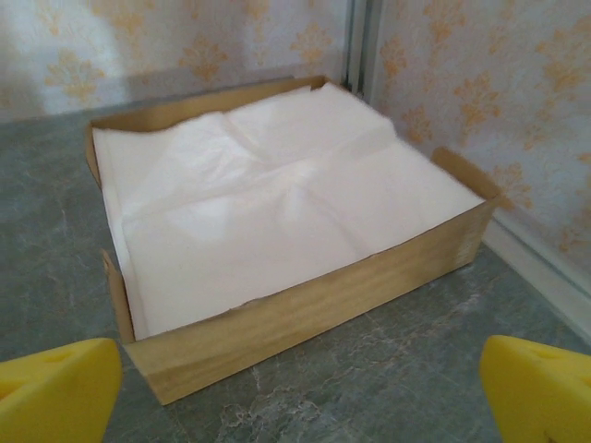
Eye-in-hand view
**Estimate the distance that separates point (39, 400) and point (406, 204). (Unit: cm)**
19.4 cm

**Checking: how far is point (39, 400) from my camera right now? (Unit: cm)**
6.6 cm

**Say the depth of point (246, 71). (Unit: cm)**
46.5 cm

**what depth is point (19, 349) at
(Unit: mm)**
195 mm

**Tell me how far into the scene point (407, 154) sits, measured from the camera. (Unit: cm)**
25.7 cm

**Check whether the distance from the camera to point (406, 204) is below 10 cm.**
no

